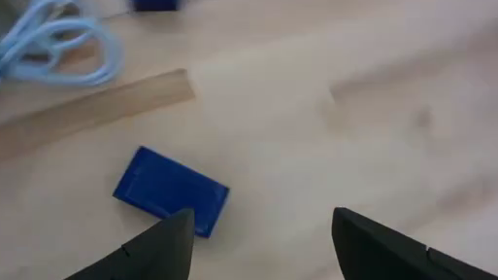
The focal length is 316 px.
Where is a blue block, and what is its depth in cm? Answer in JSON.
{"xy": [171, 191], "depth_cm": 18.2}
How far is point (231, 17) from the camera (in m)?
0.219
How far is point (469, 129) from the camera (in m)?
0.238
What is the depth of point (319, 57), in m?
0.226
